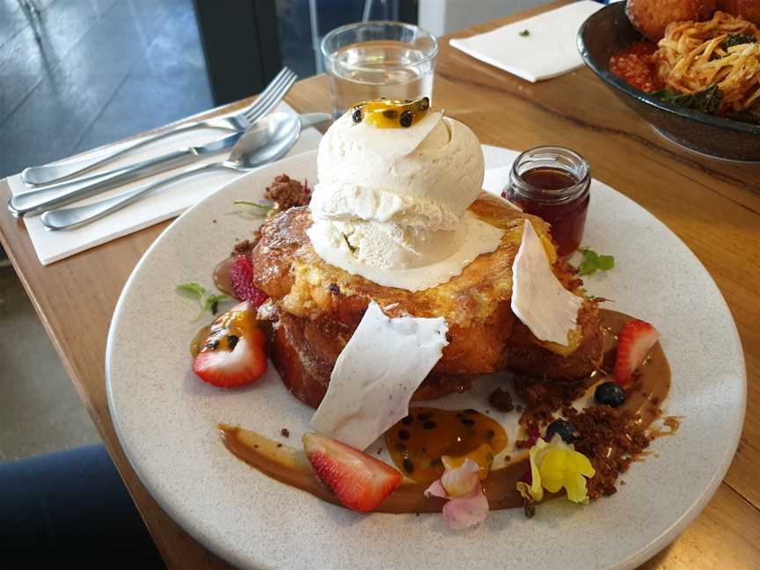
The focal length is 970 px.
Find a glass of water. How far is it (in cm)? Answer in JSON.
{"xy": [378, 62], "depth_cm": 57.9}
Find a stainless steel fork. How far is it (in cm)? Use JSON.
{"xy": [219, 122], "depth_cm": 56.2}
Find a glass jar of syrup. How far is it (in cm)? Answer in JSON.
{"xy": [553, 192], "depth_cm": 45.5}
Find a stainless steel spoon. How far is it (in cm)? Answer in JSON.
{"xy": [237, 160], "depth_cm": 53.4}
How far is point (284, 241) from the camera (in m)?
0.432
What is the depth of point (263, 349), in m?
0.421
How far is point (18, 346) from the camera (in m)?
0.692
